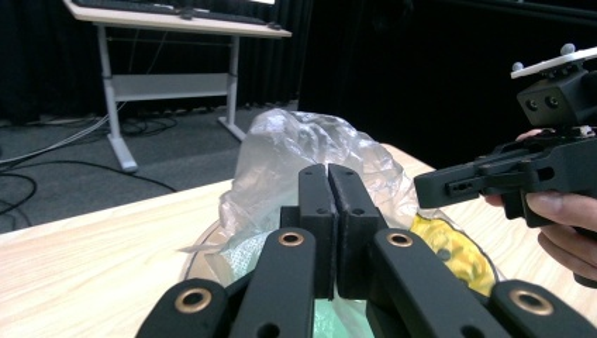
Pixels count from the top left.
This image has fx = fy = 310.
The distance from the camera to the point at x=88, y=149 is 6 ft.
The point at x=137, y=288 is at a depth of 1 ft.
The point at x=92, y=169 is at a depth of 5 ft.
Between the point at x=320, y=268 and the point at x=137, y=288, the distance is 1 ft.
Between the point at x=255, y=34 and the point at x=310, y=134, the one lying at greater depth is the point at x=255, y=34.
